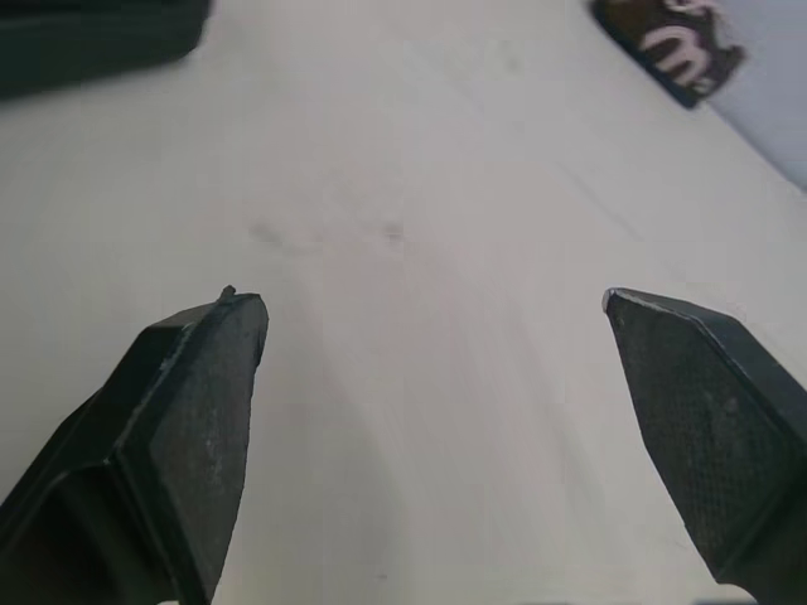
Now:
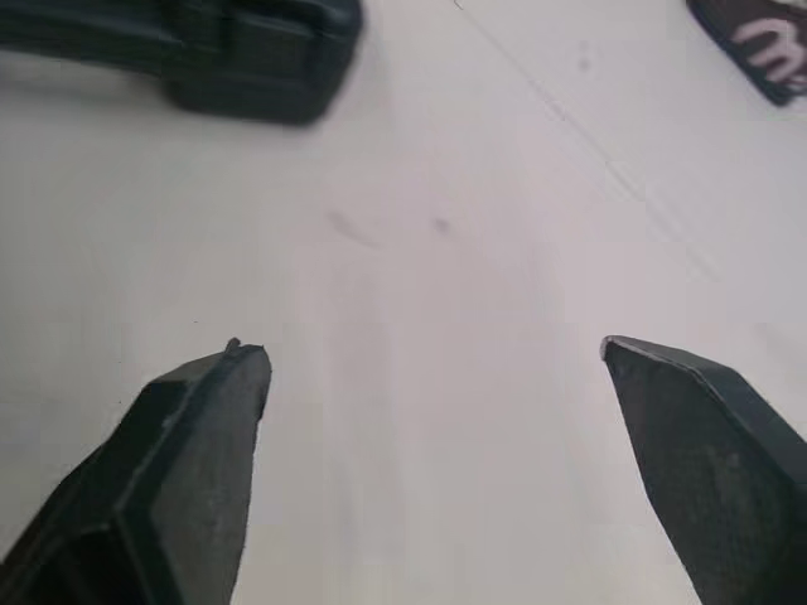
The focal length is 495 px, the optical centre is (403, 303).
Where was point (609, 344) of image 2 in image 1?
on the gripper
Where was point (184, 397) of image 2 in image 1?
on the gripper
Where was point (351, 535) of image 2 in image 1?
out of view
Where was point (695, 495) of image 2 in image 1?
on the gripper
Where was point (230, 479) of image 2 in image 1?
on the gripper
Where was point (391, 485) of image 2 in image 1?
out of view
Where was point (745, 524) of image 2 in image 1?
on the gripper
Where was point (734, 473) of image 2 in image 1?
on the gripper
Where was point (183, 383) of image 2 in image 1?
on the gripper
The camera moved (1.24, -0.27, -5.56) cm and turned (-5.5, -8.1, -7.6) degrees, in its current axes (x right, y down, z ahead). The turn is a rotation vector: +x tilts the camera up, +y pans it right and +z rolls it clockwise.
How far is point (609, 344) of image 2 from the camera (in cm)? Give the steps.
Match in image 1: it moves with the camera, so can't triangulate
Depth by eye ~ 10.0 cm
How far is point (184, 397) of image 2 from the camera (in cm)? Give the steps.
Match in image 1: it moves with the camera, so can't triangulate
Depth by eye ~ 6.8 cm
